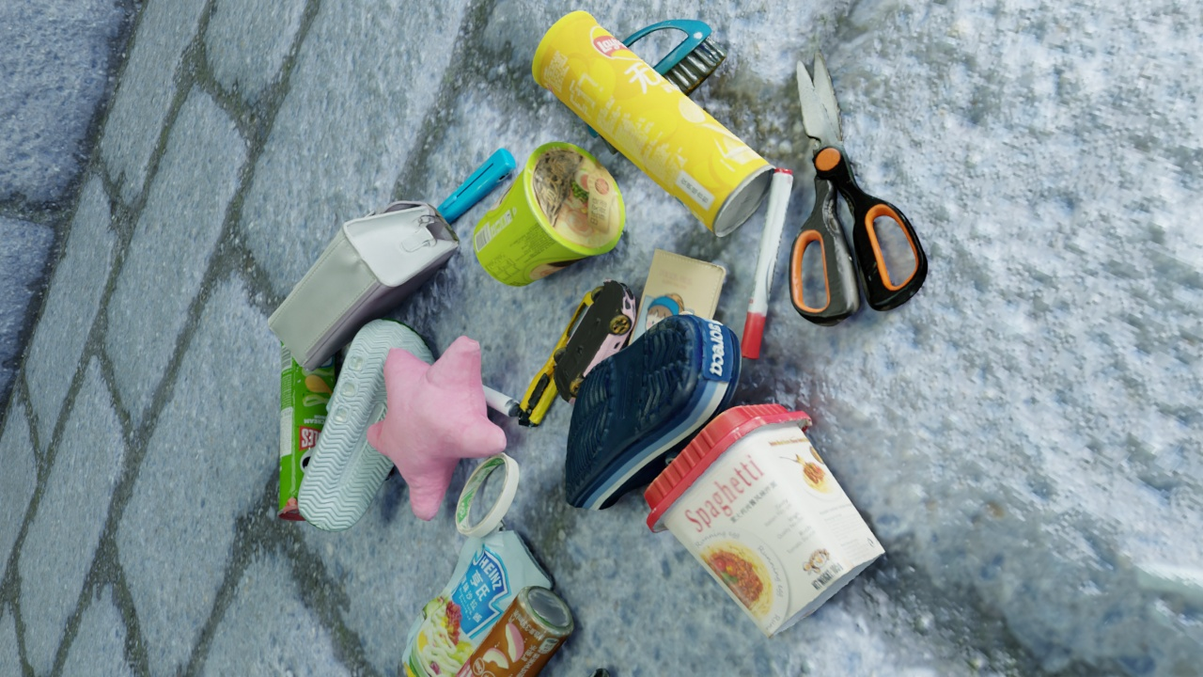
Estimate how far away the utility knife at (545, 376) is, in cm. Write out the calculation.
Edges: (599, 286), (523, 425)
Actual size across the view ≈ 15.1 cm
Size in pixels = √((599 − 523)² + (425 − 286)²) = 158 px
Focal length ≈ 860 px
Distance from the camera = focal length × actual size / size in pixels = 860 × 15.1 / 158 = 82.2 cm
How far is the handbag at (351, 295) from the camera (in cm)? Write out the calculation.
Edges: (278, 339), (437, 211)
Actual size across the view ≈ 23.4 cm
Size in pixels = √((437 − 278)² + (339 − 211)²) = 204 px
Distance from the camera = focal length × actual size / size in pixels = 860 × 23.4 / 204 = 98.6 cm
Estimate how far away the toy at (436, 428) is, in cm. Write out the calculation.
Edges: (422, 360), (423, 520)
Actual size across the view ≈ 16.3 cm
Size in pixels = √((423 − 422)² + (520 − 360)²) = 160 px
Distance from the camera = focal length × actual size / size in pixels = 860 × 16.3 / 160 = 87.6 cm
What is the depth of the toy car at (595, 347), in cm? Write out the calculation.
Edges: (630, 289), (559, 395)
Actual size across the view ≈ 11.4 cm
Size in pixels = √((630 − 559)² + (395 − 289)²) = 128 px
Distance from the camera = focal length × actual size / size in pixels = 860 × 11.4 / 128 = 76.6 cm
